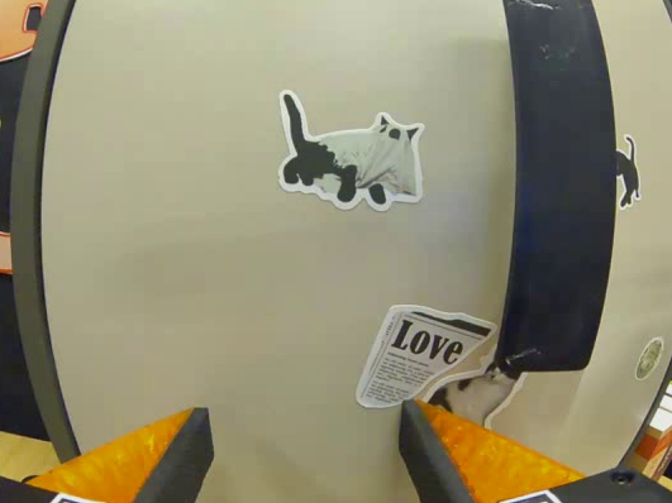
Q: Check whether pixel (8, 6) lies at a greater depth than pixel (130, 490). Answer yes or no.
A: yes
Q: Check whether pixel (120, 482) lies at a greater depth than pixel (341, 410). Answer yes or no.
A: no
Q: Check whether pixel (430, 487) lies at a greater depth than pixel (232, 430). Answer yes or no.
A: no
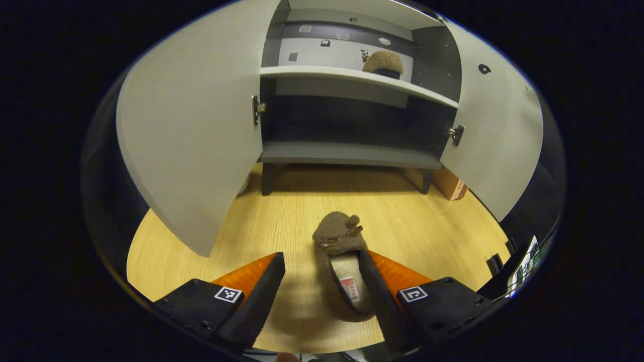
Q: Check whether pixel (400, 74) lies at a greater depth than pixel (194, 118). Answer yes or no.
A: yes
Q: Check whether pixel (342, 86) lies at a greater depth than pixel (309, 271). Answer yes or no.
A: yes
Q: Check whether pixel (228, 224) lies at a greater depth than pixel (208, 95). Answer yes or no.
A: yes
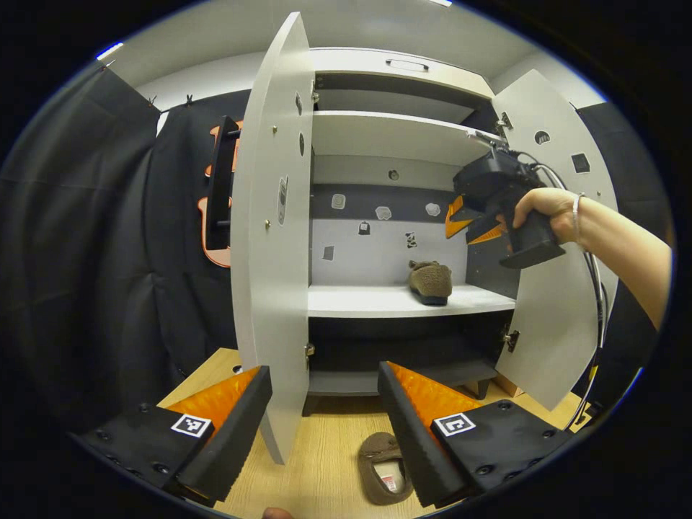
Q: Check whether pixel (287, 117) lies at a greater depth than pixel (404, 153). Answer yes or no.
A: no
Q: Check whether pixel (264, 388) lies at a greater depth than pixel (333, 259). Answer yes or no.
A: no
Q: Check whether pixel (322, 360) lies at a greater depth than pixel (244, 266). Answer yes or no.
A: yes
